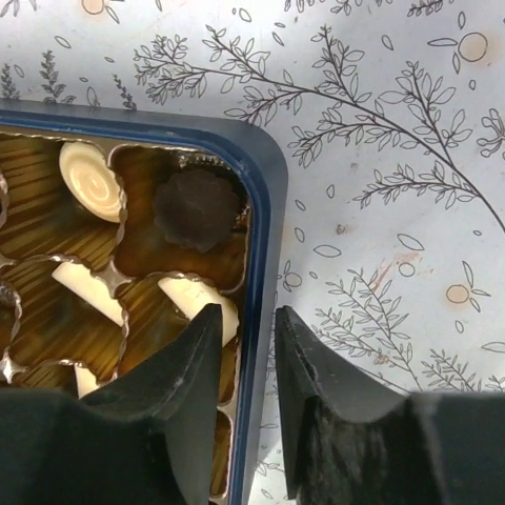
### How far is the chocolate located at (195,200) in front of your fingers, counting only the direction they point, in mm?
Around 41 millimetres.

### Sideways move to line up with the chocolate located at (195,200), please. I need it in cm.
1.9 centimetres left.

